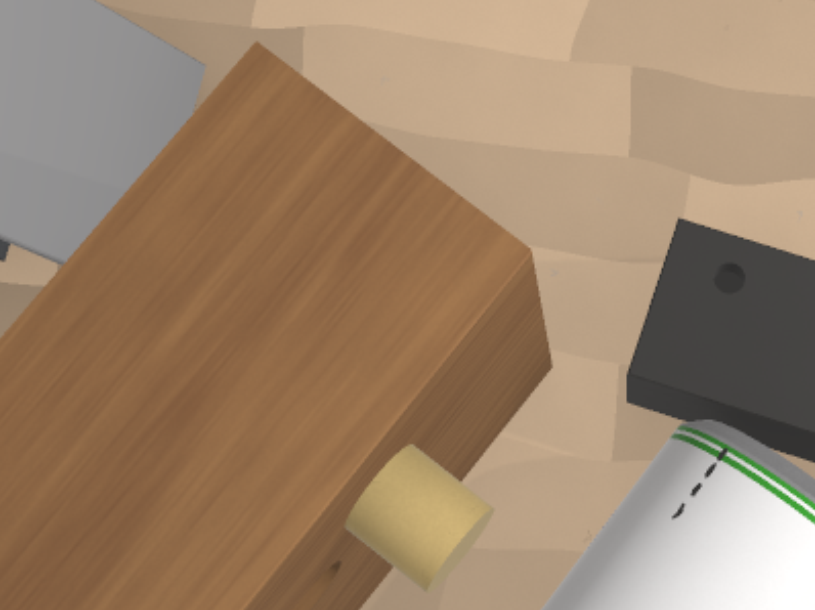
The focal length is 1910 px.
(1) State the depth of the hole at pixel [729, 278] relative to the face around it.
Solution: 0.009 m.
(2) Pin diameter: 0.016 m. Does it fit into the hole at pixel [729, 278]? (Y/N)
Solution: N.
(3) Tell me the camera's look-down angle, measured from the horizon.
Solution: 76°.
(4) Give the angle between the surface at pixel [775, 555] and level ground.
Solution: 5°.
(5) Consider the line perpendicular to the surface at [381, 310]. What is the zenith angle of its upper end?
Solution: 0°.
